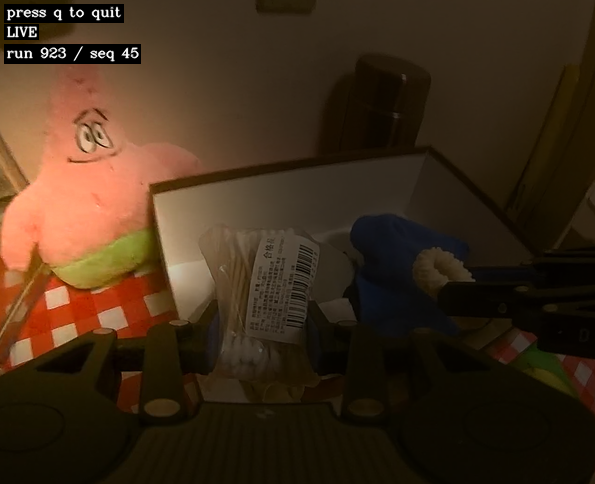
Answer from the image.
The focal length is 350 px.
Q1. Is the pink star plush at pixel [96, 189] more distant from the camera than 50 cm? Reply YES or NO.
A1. NO

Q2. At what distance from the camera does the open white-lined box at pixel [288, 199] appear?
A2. Estimated at 37.4 cm.

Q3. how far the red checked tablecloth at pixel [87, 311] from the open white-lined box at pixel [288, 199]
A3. It's about 24.9 cm.

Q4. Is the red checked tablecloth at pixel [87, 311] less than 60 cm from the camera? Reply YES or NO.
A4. YES

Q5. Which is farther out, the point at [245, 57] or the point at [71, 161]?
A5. I think the point at [245, 57].

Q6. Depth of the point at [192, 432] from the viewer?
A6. 5.3 cm.

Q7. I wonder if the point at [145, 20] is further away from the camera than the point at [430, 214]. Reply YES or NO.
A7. NO

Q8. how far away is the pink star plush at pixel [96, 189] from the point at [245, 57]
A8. Estimated: 25.1 cm.

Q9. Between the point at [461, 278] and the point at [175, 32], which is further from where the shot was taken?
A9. The more distant is the point at [175, 32].

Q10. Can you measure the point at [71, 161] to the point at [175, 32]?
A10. Looks like 18.6 cm.

